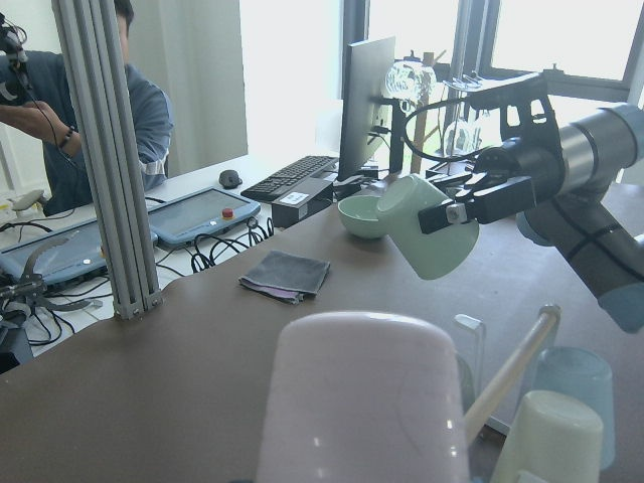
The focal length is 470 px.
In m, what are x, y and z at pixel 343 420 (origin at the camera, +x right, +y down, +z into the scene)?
(0.005, 0.040, 0.108)

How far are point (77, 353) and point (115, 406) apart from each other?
12.5 cm

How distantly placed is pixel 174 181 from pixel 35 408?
1053 mm

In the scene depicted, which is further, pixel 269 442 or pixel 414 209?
pixel 414 209

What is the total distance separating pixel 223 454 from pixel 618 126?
51.3cm

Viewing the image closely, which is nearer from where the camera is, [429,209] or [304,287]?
[429,209]

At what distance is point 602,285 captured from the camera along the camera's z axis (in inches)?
18.28

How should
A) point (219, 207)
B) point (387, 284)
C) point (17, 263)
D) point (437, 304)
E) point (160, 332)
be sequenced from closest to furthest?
point (160, 332)
point (437, 304)
point (387, 284)
point (17, 263)
point (219, 207)

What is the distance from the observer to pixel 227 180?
1503 millimetres

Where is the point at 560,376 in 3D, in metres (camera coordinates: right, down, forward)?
(0.200, 0.111, 0.393)

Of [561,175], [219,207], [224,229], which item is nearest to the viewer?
[561,175]

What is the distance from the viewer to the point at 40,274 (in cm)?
95.7

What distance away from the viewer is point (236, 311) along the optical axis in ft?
2.39

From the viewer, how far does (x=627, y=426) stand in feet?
1.77

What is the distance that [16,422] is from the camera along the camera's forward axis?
0.53 meters

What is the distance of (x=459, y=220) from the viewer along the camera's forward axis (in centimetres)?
43.8

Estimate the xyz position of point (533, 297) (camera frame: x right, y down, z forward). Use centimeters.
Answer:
(35.2, 8.9, 78.1)

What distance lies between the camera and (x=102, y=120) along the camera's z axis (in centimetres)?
58.7

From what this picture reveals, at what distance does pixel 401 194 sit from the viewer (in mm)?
462

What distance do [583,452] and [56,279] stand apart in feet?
3.11

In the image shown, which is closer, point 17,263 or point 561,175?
point 561,175

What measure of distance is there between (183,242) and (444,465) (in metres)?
1.08

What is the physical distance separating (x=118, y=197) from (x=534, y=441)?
561mm
